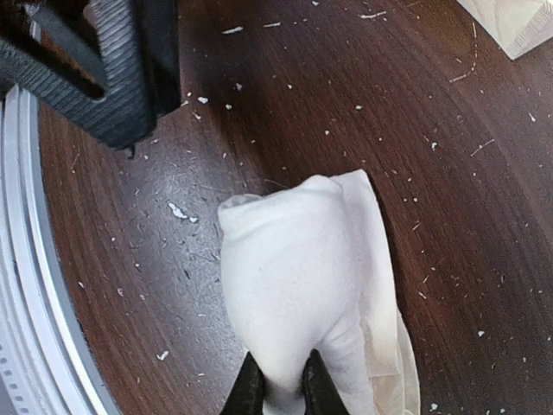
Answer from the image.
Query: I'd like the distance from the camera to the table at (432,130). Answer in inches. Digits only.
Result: 4.7
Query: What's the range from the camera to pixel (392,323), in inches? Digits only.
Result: 4.3
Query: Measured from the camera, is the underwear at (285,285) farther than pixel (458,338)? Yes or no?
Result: No
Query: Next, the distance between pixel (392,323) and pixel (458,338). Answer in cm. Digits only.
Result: 3.6
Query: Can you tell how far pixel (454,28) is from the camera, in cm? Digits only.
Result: 12.7
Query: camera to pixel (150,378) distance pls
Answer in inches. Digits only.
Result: 5.0
